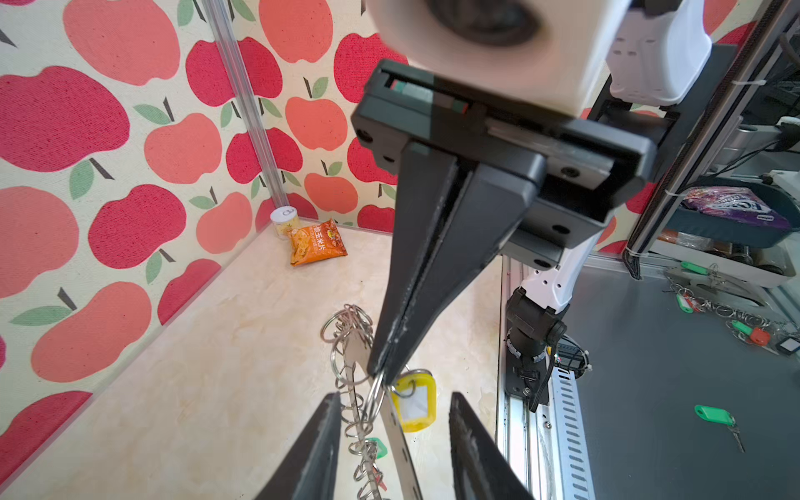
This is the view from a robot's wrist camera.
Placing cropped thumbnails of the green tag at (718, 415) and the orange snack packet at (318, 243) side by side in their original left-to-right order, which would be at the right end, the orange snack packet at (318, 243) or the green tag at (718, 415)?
The green tag
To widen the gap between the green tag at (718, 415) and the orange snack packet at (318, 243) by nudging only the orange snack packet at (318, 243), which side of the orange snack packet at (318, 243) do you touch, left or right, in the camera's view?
Right
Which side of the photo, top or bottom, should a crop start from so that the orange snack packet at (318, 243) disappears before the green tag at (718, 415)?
Top
